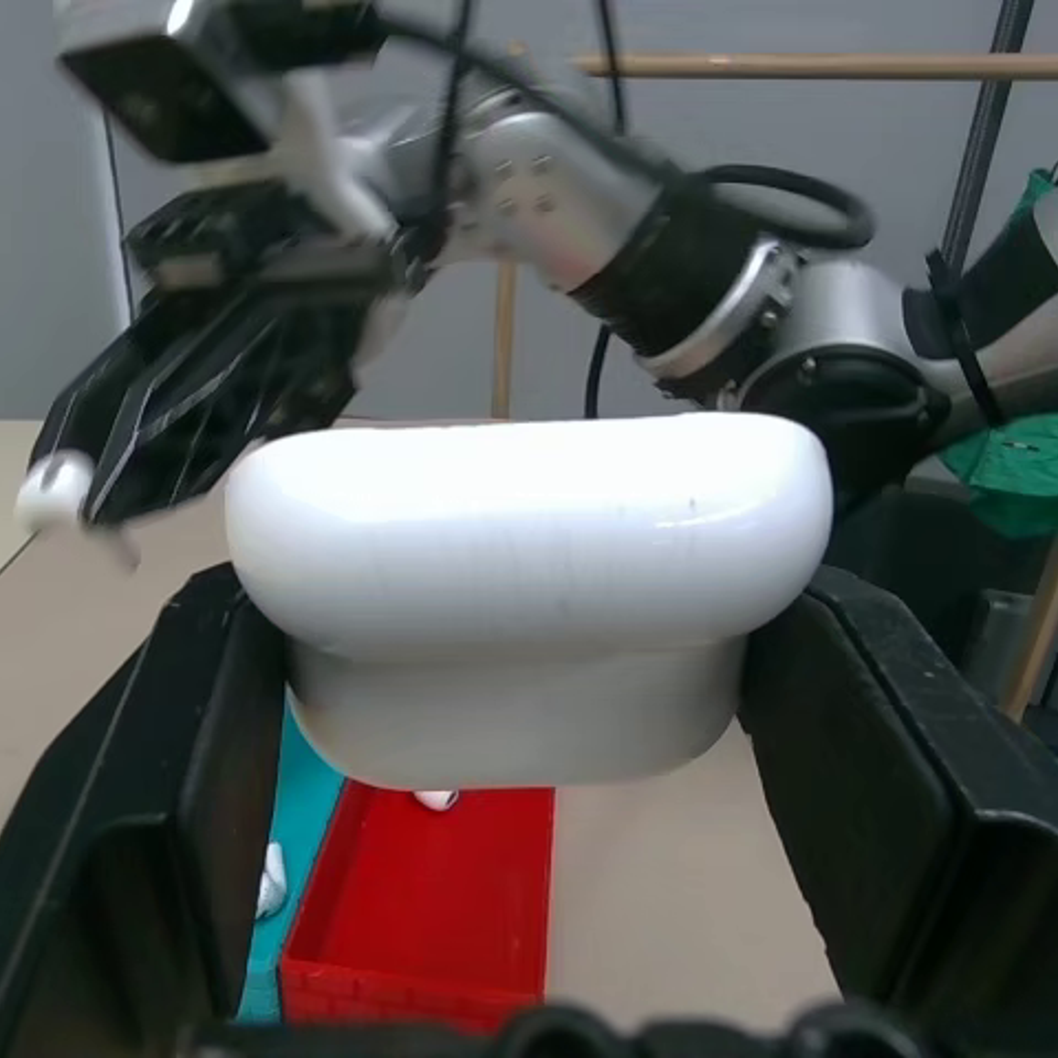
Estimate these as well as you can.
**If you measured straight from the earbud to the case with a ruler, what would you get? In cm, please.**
11.2

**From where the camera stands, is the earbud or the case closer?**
case

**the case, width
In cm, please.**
4.8

